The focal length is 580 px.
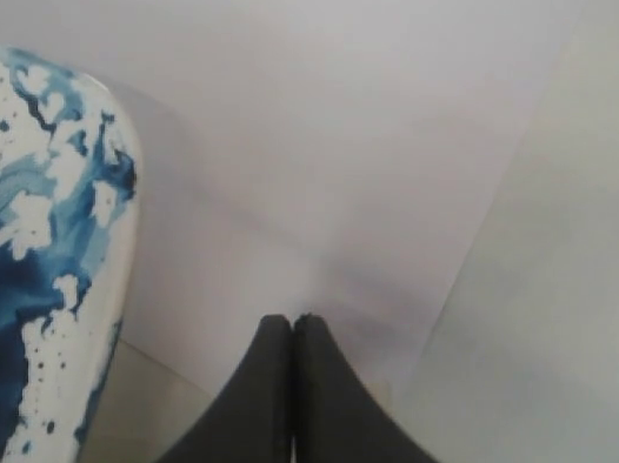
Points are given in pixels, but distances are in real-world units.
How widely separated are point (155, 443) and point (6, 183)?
6.8cm

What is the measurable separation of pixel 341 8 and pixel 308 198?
6.6 centimetres

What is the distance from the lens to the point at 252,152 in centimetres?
15.5

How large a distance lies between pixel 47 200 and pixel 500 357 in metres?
0.11

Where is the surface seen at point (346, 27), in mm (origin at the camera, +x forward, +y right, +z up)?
(174, 11, 62)

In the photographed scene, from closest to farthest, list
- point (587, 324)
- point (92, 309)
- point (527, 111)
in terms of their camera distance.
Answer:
1. point (92, 309)
2. point (587, 324)
3. point (527, 111)

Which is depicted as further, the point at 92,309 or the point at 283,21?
the point at 283,21

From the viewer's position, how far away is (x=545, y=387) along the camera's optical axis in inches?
5.26

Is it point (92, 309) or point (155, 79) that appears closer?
point (92, 309)

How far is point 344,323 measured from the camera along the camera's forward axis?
13.7cm

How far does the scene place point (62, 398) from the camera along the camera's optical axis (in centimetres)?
11.1

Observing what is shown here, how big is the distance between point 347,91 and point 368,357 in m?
0.07

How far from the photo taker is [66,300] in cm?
12.0

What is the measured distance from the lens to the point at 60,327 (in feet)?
0.39

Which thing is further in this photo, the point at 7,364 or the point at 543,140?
the point at 543,140

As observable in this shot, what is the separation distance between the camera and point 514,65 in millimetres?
169

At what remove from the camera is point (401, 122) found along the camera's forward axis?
0.16m

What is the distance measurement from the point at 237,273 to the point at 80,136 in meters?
0.05

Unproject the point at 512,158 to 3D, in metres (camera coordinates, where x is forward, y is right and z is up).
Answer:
(0.157, 0.054, 0.020)

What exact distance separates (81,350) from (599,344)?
0.11m

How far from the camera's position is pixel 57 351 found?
0.382ft

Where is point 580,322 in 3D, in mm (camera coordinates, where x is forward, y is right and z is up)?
(140, 63, -21)

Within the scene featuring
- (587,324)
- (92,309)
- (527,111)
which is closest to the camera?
(92,309)
